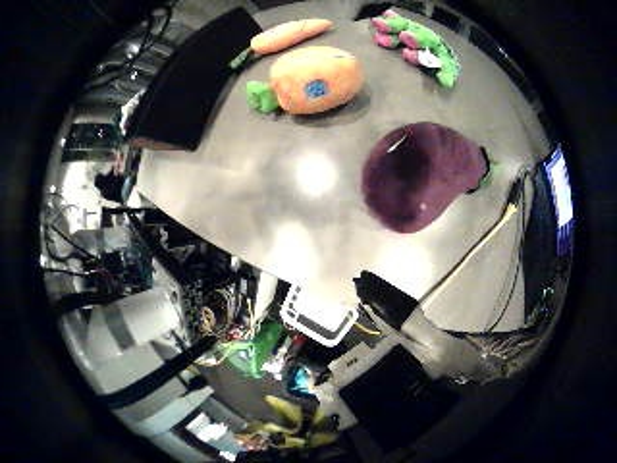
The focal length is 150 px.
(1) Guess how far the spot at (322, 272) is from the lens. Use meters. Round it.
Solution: roughly 0.18 meters
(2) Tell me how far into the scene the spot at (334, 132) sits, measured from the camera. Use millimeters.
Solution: roughly 163 millimeters
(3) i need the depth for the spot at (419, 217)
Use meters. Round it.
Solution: roughly 0.09 meters
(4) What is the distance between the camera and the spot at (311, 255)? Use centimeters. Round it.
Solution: roughly 19 centimeters
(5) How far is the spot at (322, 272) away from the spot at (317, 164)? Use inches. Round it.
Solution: roughly 5 inches
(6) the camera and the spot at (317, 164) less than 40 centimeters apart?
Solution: yes
